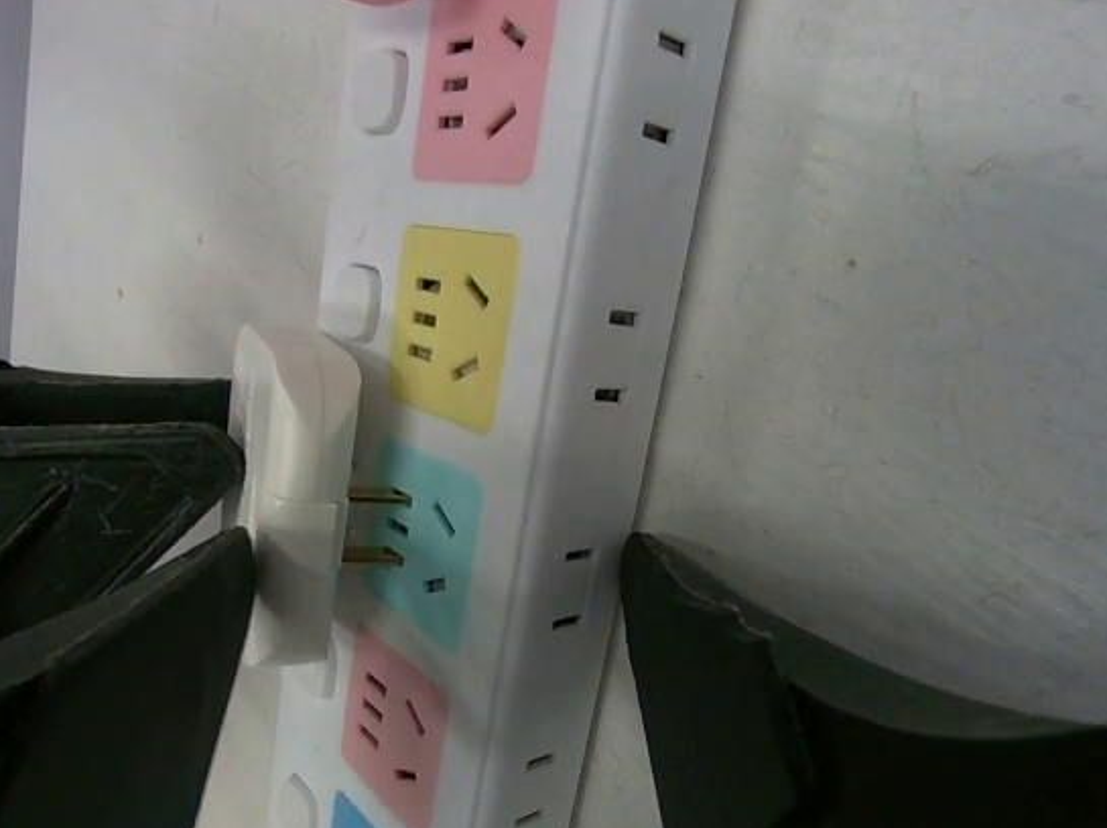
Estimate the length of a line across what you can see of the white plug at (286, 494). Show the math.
True size ≈ 6.6 cm
Endpoints: (272, 664), (301, 331)
Size in the image = √((301 − 272)² + (664 − 331)²) = 334 px
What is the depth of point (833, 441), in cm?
12.1
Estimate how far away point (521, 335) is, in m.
0.129
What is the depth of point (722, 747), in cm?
9.3
